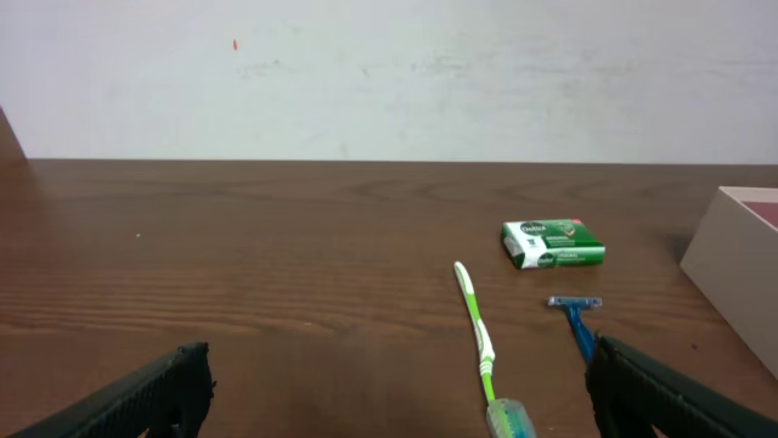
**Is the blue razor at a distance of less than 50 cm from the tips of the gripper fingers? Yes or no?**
yes

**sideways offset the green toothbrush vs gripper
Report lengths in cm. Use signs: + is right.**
7.8

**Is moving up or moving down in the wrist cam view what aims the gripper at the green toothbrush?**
down

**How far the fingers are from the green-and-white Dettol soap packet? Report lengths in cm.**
32.6

